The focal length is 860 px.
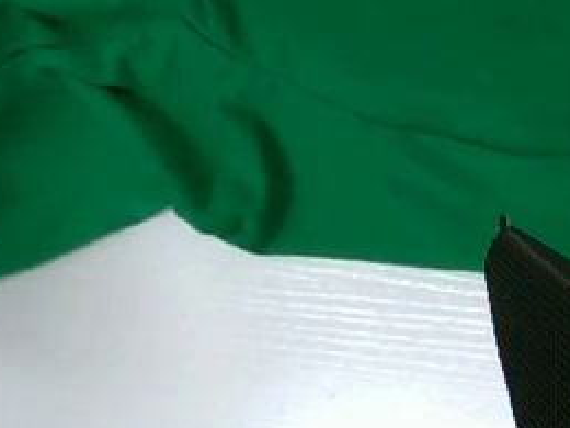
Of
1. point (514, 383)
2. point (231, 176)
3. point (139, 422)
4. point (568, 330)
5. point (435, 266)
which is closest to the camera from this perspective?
point (568, 330)

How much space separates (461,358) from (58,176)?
0.712 feet

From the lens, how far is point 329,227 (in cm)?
35.5

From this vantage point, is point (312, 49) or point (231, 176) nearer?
point (312, 49)

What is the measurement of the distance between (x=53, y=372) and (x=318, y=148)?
0.205 m

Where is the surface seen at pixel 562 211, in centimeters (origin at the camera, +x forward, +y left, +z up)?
(30.6, -9.8, 0.1)

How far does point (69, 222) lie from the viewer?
0.433 m

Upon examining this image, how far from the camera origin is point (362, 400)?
36.6 cm

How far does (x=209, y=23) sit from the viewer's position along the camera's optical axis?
363 mm

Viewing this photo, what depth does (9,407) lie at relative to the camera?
0.479 metres

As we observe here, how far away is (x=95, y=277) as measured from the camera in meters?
0.436

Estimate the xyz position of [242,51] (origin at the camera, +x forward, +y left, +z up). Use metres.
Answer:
(0.356, 0.018, 0.068)

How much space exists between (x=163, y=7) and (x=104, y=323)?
0.161 meters

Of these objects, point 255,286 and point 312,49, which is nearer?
point 312,49

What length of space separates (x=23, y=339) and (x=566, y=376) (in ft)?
1.311

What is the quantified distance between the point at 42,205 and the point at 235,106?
13.5cm

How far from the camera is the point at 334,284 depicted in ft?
1.200

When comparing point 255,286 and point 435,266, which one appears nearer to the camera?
point 435,266

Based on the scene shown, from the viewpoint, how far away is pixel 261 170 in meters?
0.364

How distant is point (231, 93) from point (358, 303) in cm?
10.3

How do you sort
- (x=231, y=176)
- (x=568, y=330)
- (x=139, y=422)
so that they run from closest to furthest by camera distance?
(x=568, y=330) < (x=231, y=176) < (x=139, y=422)

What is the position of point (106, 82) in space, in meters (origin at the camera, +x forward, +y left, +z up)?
(0.404, 0.085, 0.063)

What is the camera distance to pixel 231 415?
401 mm
